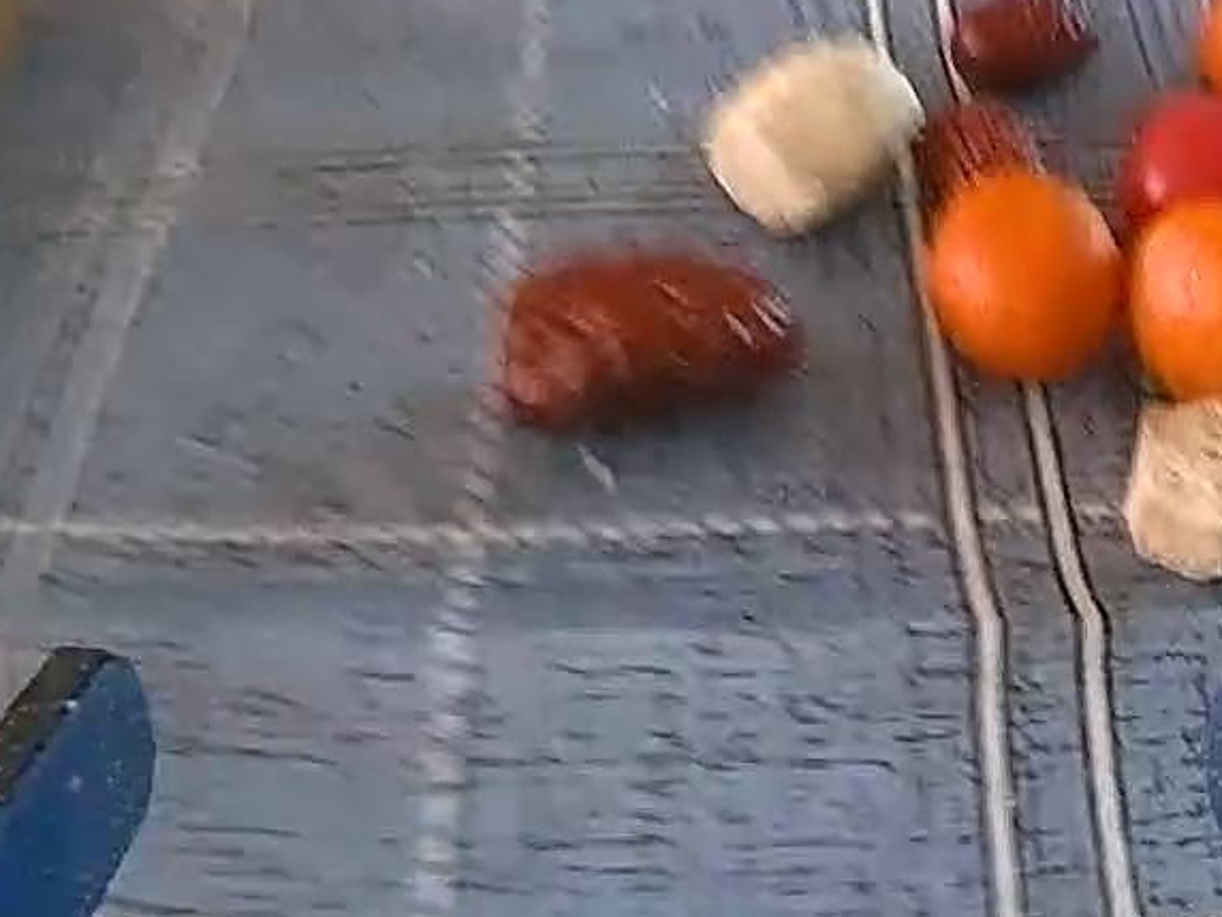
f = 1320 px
### When the red tomato at pixel (1203,154) is moved to the large wrinkled date, is the motion up or down in the image?
Down.

### Considering only width, is the large wrinkled date narrow enough to pass between fingers opened to 1 cm?
Nope.

### In the picture, would the red tomato at pixel (1203,154) be moved right or left to get to the large wrinkled date?
Left.

